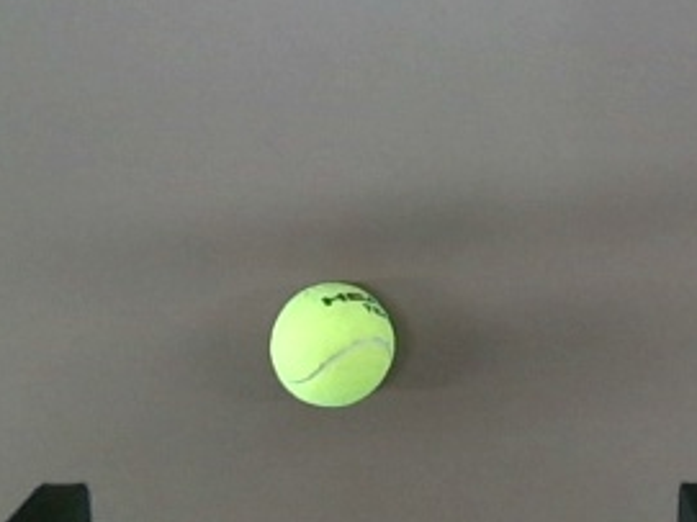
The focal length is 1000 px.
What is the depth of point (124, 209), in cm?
56.7
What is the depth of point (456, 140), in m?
0.562
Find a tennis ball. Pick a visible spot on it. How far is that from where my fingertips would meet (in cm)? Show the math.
Where the fingertips would meet: at (387, 501), depth ≈ 16.4 cm
Tennis ball: at (330, 338), depth ≈ 53.6 cm
Forward = object depth - fingertip depth = 53.6 - 16.4 = 37.2 cm
Right of the fingertips ≈ -5.4 cm
Down from the fingertips ≈ 5.3 cm
Straight-line distance = √(forward² + right² + down²) = √(37.2² + (-5.4)² + 5.3²) = 38.0 cm
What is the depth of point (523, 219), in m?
0.569
